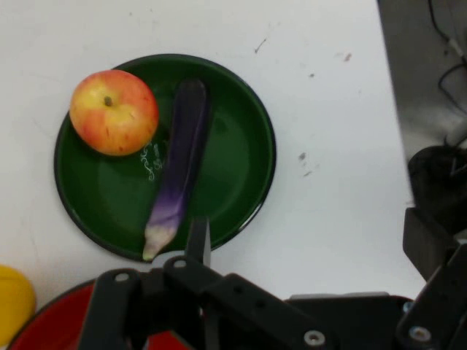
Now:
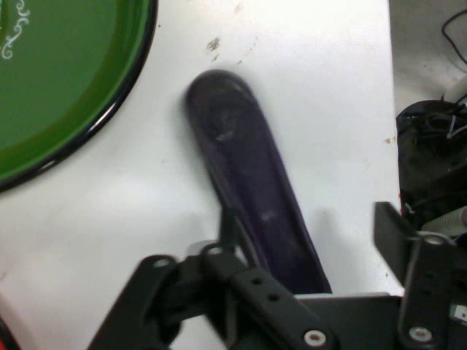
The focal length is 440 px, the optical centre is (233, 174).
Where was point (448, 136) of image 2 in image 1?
[451, 174]
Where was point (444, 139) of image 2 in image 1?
[449, 177]
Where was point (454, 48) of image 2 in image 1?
[451, 97]
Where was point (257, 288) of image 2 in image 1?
on the gripper
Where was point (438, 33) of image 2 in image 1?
[436, 86]
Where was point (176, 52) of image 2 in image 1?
[282, 163]
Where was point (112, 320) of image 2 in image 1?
on the gripper
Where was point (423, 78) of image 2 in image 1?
[428, 124]
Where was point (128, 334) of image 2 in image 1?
on the gripper
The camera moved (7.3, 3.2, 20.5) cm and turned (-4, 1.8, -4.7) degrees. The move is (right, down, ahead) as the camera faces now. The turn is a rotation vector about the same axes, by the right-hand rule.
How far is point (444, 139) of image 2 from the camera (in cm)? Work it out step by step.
Match in image 1: (449, 177)
Lens distortion: small
Without the rotation = (449, 177) rotated by (4, -1.8, 4.7) degrees = (433, 163)
Shift in y = 163 - 139 = 24 px
Pixels from centre = 163 - 174 = -11 px
Depth = (focal length * move down - pixels from centre * move ahead) / shift = (440 * 3.2 - (-11) * 20.5) / 24 = (1408 - (-225.5)) / 24 = 1633.5 / 24 = 68.1 cm
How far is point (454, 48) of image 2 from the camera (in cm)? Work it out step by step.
Match in image 1: (451, 97)
Lens distortion: small
Without the rotation = (451, 97) rotated by (4, -1.8, 4.7) degrees = (444, 84)
Shift in y = 84 - 48 = 36 px
Pixels from centre = 84 - 174 = -90 px
Depth = (focal length * move down - pixels from centre * move ahead) / shift = (440 * 3.2 - (-90) * 20.5) / 36 = (1408 - (-1845)) / 36 = 3253 / 36 = 90.4 cm
